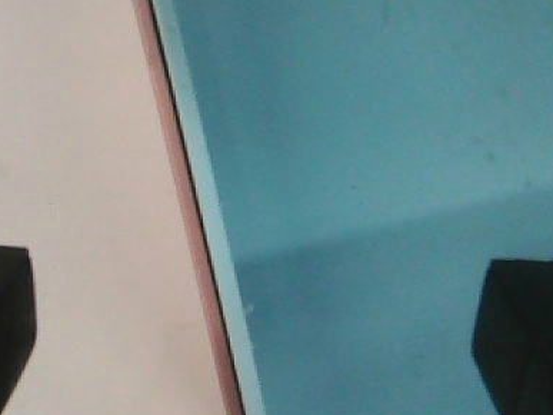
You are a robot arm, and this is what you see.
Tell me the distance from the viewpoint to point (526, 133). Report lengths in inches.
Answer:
11.7 inches
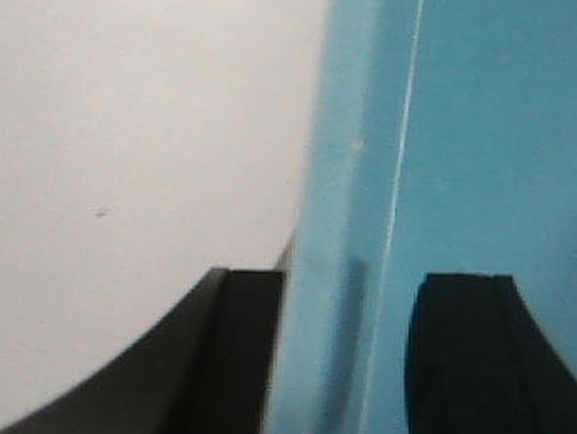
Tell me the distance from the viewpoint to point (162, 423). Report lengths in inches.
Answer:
3.0 inches
